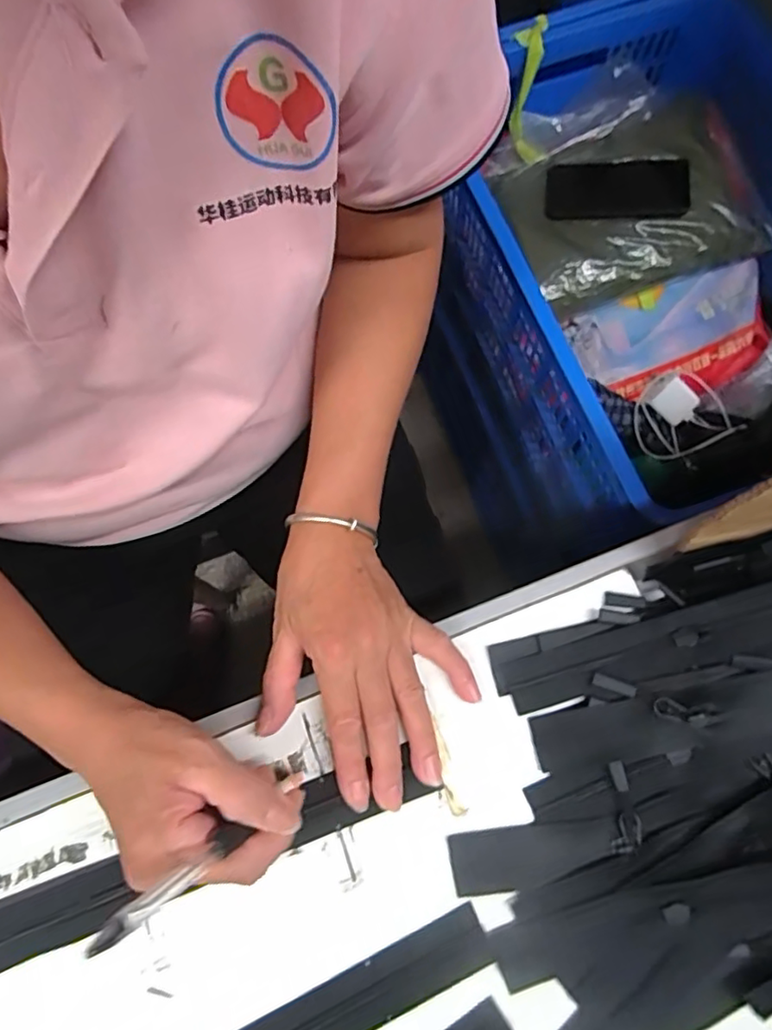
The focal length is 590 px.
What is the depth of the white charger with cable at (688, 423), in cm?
77.0
